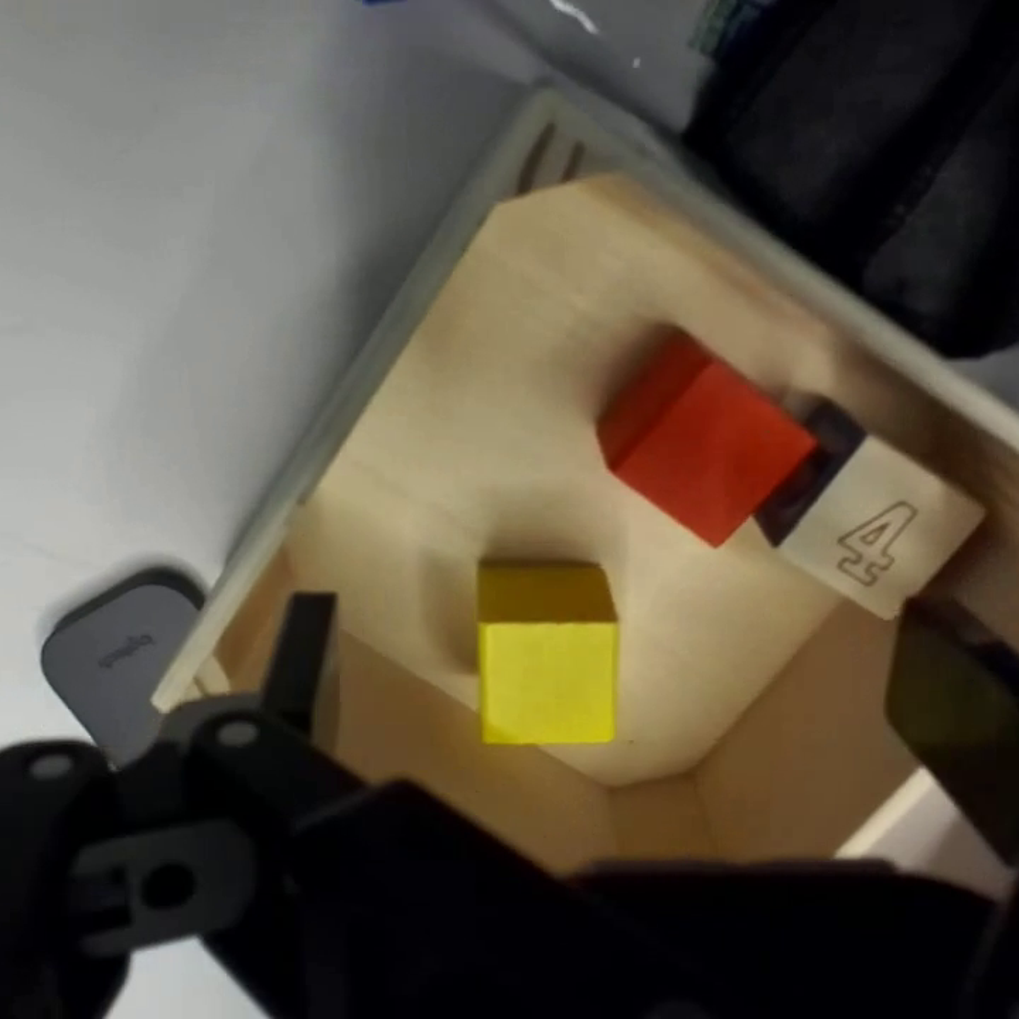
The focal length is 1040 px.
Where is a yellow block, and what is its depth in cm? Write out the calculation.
Location: (548, 684)
Edge pixels: (547, 561), (547, 745)
Size in pixels = 745 − 561 = 184 px
Physical size ≈ 4.3 cm
Distance = focal length × physical size ÷ size in pixels = 1040 × 4.3 ÷ 184 = 24.3 cm
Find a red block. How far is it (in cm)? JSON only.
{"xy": [714, 445], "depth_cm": 20.5}
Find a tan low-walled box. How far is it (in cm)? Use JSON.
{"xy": [409, 306], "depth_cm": 18.8}
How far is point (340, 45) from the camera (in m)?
0.21
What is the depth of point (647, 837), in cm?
25.0
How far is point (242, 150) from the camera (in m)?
0.22
